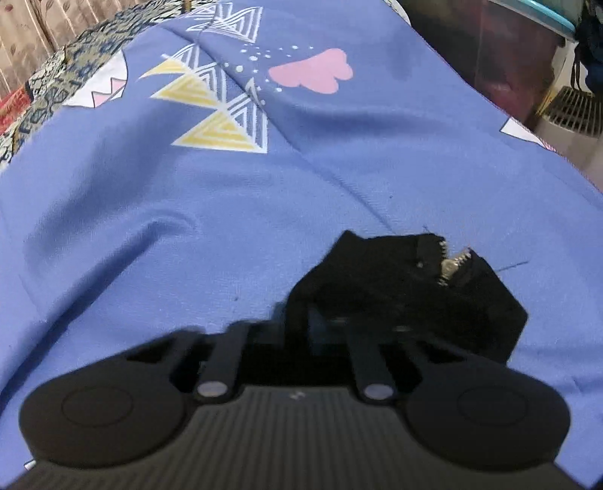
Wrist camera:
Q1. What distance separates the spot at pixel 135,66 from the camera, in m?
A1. About 0.249 m.

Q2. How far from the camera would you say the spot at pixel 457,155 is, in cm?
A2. Looks like 22.0 cm.

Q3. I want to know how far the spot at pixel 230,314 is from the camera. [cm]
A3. 17.5 cm.

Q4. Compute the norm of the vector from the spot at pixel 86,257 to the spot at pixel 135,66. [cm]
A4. Around 23.4 cm.

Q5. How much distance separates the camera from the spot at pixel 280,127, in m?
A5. It's roughly 0.241 m from the lens.

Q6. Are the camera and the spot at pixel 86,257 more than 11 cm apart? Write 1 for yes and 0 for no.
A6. 1

